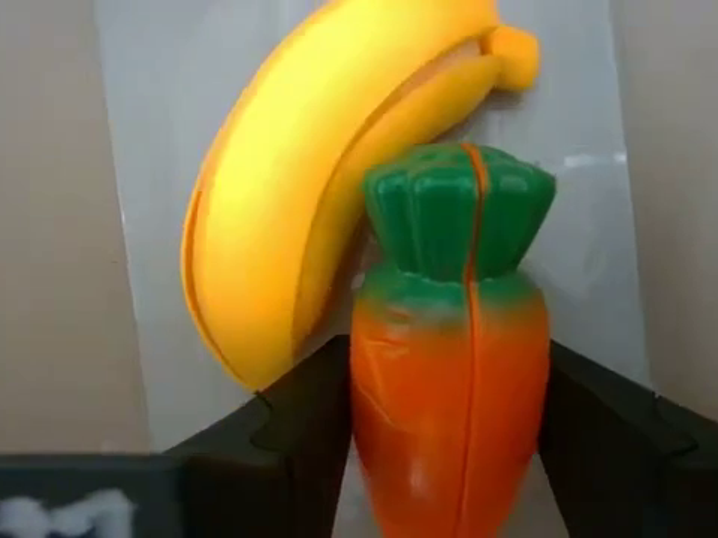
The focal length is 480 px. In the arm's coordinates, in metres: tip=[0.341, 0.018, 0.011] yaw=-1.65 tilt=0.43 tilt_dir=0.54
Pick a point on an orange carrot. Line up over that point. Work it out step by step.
Orange carrot: at (450, 389)
Spot straight below the gripper: (438, 354)
Error right in the image ≈ 0.008 m
Error up in the image ≈ 0.001 m
Image right, in the arm's axes = (cos(yaw), sin(yaw)) = (cos(-1.65), sin(-1.65)) = (-0.079, -0.997)
Image up, in the arm's axes = (-sin(yaw), cos(yaw)) = (0.997, -0.079)
Move = error right × image right + error up × image up = 0.008 × (-0.079, -0.997) + 0.001 × (0.997, -0.079) = (0.000, -0.008) m
Target = tip + move = (0.341, 0.018) + (0.000, -0.008) = (0.341, 0.010) m
Distance to move = √(0.000² + (-0.008)²) = 0.008 m
Lined up before moving (within 0.02 m)? 0.008 < 0.02, so yes
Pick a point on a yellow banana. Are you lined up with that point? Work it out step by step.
Yellow banana: at (299, 193)
Spot straight below the gripper: (438, 354)
Error right in the image ≈ -0.020 m
Error up in the image ≈ 0.033 m
Image right, in the arm's axes = (cos(yaw), sin(yaw)) = (cos(-1.65), sin(-1.65)) = (-0.079, -0.997)
Image up, in the arm's axes = (-sin(yaw), cos(yaw)) = (0.997, -0.079)
Move = error right × image right + error up × image up = -0.020 × (-0.079, -0.997) + 0.033 × (0.997, -0.079) = (0.034, 0.017) m
Target = tip + move = (0.341, 0.018) + (0.034, 0.017) = (0.375, 0.035) m
Distance to move = √(0.034² + 0.017²) = 0.038 m
Lined up (within 0.02 m)? 0.038 ≥ 0.02, so no
